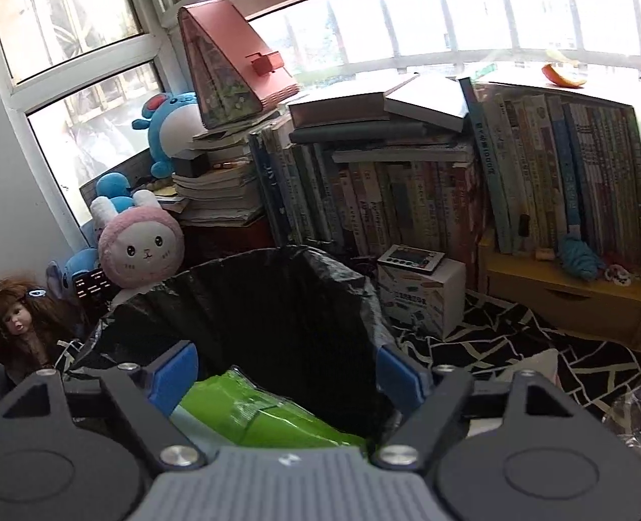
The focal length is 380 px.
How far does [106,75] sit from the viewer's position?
2.208 ft

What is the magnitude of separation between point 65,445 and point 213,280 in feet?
0.971

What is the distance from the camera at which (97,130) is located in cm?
70.8

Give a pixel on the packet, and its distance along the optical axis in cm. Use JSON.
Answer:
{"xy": [265, 415], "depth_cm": 22.5}

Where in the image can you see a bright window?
[446,21]

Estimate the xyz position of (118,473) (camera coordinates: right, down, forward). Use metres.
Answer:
(-0.031, 0.034, 0.046)

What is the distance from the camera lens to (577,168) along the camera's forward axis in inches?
14.47

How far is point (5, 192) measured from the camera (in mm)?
535

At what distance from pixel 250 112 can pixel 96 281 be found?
416 mm

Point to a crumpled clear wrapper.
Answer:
(632, 415)

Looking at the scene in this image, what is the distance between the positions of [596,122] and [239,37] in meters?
0.556

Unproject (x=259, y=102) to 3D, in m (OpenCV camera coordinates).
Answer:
(-0.096, -0.255, 0.563)

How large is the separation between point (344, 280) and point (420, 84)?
365 millimetres

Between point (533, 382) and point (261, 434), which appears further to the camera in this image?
point (261, 434)

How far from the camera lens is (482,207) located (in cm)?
45.1

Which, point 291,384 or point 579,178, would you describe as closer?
point 291,384

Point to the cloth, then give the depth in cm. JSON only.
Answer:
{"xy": [497, 339], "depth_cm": 45.4}

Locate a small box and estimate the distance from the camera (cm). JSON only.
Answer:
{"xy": [421, 293], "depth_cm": 48.2}

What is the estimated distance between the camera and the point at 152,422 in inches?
2.48

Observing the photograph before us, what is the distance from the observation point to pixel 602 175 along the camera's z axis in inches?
13.80

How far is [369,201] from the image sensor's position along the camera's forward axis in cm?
53.8

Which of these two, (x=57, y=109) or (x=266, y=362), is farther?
(x=57, y=109)
